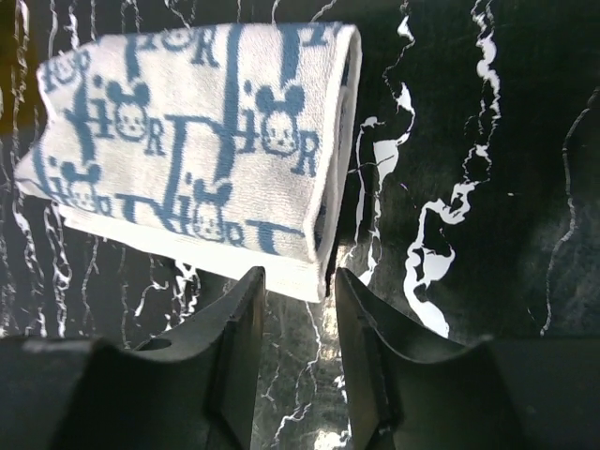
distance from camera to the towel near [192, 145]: 21.9 centimeters
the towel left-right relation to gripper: left
